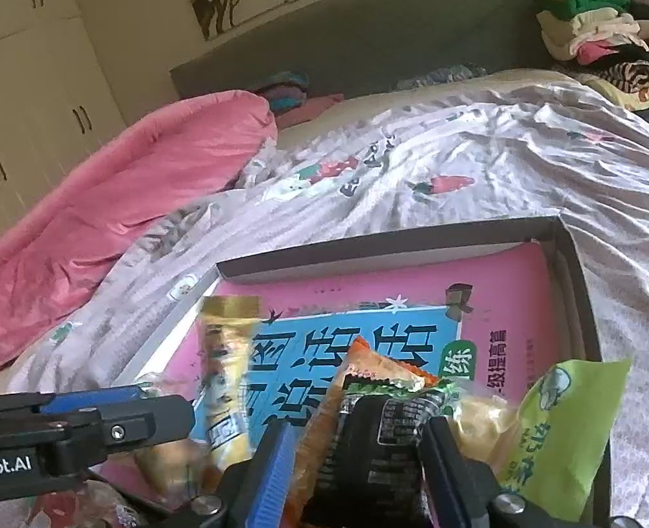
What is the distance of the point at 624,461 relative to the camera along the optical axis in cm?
11.8

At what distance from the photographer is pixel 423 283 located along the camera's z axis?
0.27m

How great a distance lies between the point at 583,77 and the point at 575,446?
1534 millimetres

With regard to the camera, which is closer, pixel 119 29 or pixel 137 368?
pixel 137 368

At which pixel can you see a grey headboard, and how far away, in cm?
(365, 35), 181.1 cm

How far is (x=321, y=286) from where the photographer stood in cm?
32.0

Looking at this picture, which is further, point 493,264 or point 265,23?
point 265,23

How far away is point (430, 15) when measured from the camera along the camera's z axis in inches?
64.60

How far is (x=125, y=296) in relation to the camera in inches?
18.25

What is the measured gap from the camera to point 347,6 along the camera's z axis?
1788 mm

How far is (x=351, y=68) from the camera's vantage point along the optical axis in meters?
1.91

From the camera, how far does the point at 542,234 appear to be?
0.786ft

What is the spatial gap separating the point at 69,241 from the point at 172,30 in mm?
2301

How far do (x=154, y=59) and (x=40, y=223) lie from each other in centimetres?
224.5

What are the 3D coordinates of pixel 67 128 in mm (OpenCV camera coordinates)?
(-1805, -1024, 2252)

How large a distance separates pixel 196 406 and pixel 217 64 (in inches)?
96.53

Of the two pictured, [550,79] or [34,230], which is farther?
[550,79]

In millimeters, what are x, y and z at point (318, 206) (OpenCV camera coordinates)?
(-8, -72, 490)
